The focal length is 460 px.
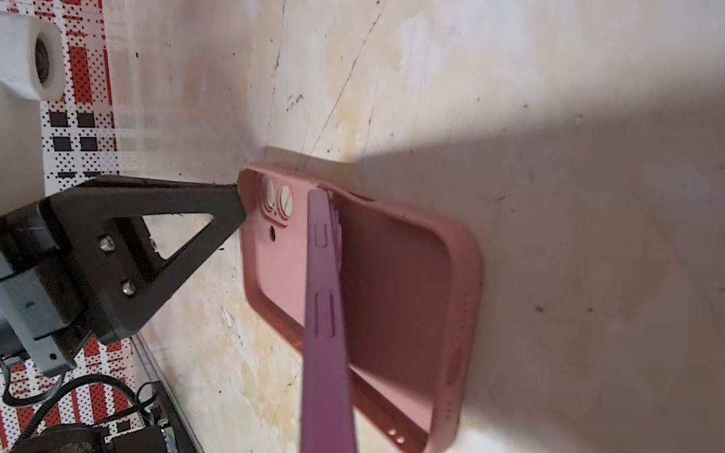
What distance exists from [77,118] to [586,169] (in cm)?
71.1

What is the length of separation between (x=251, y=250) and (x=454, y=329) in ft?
0.486

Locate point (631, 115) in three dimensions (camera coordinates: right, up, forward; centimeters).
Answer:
(5.1, 1.9, 9.6)

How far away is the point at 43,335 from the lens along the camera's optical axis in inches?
7.03

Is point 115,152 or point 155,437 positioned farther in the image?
point 115,152

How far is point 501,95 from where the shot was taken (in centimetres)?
11.9

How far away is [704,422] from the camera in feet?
0.284

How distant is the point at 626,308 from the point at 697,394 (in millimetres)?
19

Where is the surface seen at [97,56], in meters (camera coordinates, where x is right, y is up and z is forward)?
(-0.374, 0.220, 0.641)

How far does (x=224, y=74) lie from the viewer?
0.265 meters

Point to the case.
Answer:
(400, 281)

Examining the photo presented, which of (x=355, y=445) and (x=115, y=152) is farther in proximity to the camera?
(x=115, y=152)

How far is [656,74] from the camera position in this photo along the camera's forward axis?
0.092 m

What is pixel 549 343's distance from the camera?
0.365ft

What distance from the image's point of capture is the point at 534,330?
11.4 centimetres

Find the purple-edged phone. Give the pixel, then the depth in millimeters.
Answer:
(325, 346), 87 millimeters

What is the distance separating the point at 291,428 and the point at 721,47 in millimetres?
222

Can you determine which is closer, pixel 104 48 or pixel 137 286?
pixel 137 286

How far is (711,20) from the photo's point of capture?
8.5 centimetres
